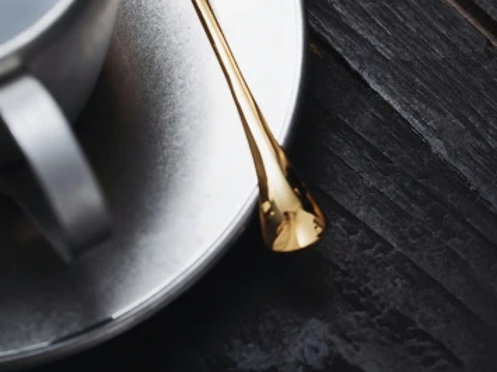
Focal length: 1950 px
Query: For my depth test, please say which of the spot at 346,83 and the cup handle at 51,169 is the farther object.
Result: spot at 346,83
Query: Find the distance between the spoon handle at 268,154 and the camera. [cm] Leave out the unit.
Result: 40
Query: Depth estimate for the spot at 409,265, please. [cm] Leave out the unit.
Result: 42
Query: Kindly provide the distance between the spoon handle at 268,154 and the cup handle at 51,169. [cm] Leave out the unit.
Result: 7
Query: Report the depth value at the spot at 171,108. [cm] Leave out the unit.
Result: 42
